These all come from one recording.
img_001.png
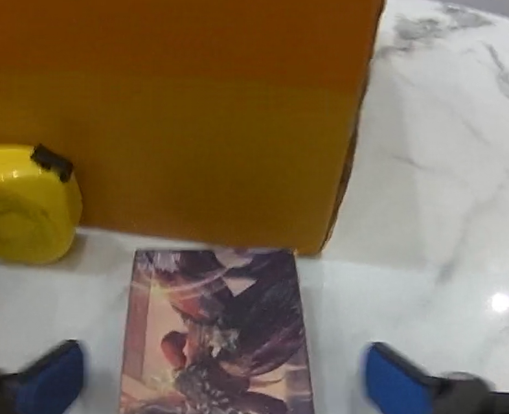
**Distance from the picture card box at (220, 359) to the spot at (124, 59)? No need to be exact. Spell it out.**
Nine centimetres.

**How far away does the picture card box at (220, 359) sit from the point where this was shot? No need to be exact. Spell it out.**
Twelve centimetres.

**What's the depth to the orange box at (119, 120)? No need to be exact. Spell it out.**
Fifteen centimetres.

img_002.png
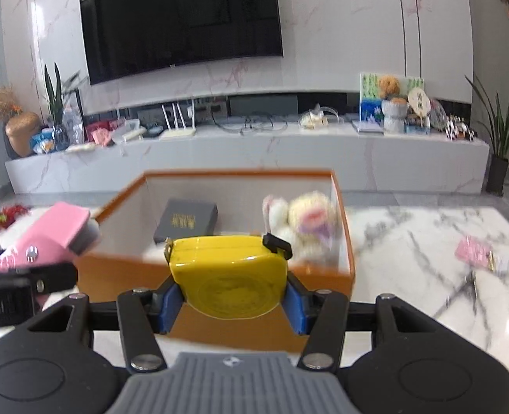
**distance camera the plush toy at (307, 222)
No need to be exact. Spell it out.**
Thirty centimetres.

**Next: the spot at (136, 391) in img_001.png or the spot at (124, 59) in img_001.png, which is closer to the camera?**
The spot at (136, 391) in img_001.png.

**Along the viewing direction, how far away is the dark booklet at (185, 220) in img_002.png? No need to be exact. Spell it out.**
Forty centimetres.

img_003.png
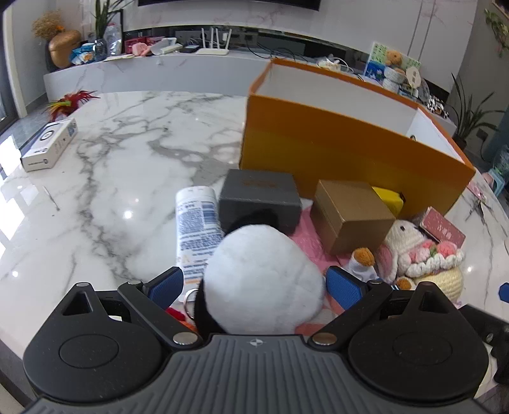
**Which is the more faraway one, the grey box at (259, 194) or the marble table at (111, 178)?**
The marble table.

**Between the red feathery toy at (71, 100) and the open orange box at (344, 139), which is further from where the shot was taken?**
The red feathery toy.

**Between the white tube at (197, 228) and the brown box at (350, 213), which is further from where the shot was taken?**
The white tube.

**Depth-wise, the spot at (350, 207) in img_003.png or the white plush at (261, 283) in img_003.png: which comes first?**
The white plush at (261, 283) in img_003.png.

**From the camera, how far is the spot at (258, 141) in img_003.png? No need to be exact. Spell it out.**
Twenty-four centimetres.

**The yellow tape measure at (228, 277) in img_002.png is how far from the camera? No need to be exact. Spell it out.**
Eleven centimetres.

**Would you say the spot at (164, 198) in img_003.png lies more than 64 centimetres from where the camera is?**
Nope.

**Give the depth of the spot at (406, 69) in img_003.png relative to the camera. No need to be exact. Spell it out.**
One hundred seventeen centimetres.

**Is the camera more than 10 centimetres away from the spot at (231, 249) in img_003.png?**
Yep.

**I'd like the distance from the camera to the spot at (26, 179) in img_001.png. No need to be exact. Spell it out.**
Fifteen centimetres.

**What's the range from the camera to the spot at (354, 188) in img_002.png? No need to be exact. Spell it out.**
One hundred forty-nine centimetres.

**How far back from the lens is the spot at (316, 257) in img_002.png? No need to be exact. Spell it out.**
Thirty-two centimetres.

